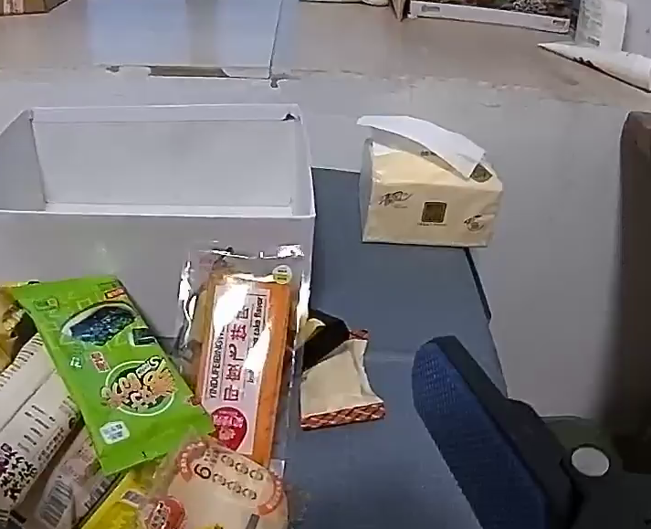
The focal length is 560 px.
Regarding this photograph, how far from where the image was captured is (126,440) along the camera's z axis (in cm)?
29.6

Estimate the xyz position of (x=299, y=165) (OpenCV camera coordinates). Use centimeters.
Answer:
(-2.2, -8.8, 50.1)

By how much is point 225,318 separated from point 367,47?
1.546 ft

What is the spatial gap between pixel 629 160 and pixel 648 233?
13.7cm

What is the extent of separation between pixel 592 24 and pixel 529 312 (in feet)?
1.440

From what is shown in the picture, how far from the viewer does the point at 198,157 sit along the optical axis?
1.819ft

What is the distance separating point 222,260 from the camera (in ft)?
1.270

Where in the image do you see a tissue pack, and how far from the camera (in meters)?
(427,200), 0.531 meters

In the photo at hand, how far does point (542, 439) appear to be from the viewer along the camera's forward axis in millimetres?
85

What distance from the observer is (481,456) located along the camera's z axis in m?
0.092

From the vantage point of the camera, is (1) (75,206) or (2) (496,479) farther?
(1) (75,206)

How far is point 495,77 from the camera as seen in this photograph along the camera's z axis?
0.633m

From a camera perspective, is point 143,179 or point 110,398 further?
point 143,179

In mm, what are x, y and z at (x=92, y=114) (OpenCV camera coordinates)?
(-231, -150, 514)

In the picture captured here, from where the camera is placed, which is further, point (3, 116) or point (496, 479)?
point (3, 116)

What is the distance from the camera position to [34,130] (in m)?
0.515

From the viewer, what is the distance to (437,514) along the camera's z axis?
13.21 inches

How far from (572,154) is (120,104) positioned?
56.8 cm
